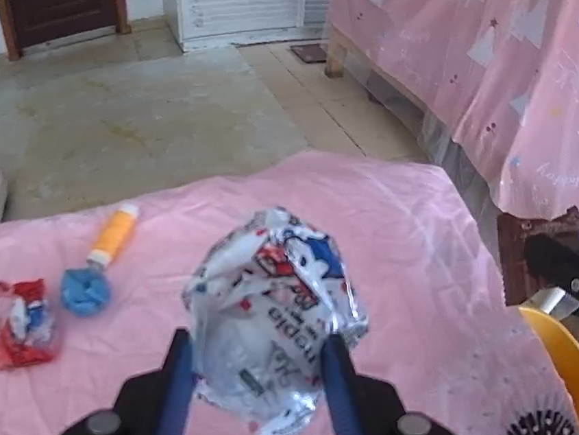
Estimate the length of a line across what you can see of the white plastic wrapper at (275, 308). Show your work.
True size: about 6.2 cm
Endpoints: (216, 405), (322, 232)
Size in the image = sqrt((322 - 216)^2 + (405 - 232)^2) = 203 px
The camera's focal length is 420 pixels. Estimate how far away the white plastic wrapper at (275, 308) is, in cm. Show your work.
Depth = focal length * true size / size in the image = 420 * 6.2 / 203 = 12.8 cm
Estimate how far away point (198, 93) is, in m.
1.996
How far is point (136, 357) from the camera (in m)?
0.250
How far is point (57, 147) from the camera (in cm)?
170.6
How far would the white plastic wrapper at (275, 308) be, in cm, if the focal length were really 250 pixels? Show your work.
Depth = focal length * true size / size in the image = 250 * 6.2 / 203 = 7.6 cm
